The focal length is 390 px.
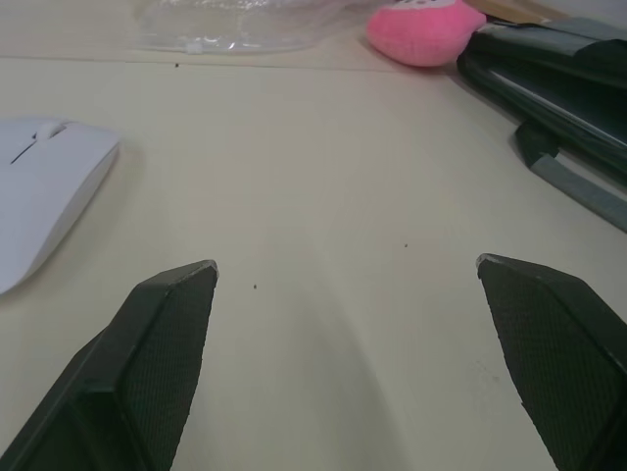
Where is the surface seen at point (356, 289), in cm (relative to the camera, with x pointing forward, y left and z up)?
(16.6, -1.8, -2.4)

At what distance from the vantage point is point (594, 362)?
6.1 centimetres

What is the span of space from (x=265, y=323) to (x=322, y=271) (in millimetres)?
37

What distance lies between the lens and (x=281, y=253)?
173mm

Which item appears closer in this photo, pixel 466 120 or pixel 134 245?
pixel 134 245

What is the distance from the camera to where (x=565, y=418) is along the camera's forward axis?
6.7 cm

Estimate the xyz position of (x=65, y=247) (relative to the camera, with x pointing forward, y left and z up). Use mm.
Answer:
(152, 99, -5)

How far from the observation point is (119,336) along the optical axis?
63 millimetres

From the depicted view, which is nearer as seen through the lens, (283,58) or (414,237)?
(414,237)

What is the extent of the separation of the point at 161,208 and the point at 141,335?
0.414 feet

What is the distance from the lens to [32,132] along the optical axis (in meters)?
0.188

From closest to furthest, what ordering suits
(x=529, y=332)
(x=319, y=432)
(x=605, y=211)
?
1. (x=529, y=332)
2. (x=319, y=432)
3. (x=605, y=211)

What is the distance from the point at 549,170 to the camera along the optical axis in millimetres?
270

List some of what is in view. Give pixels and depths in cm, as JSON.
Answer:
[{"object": "mouse", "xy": [39, 195], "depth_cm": 15.9}]

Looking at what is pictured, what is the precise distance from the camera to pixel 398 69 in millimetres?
354

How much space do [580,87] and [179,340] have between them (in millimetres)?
355

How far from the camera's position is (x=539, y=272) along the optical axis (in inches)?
3.18
